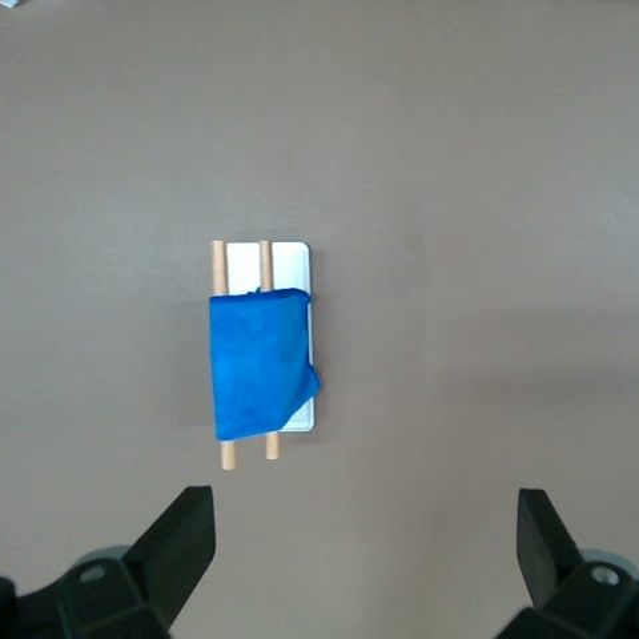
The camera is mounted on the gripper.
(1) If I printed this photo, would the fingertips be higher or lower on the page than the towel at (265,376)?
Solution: lower
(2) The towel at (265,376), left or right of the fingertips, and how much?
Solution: 13.2 cm left
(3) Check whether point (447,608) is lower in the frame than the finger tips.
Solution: yes
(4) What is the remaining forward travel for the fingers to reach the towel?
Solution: approx. 38.8 cm
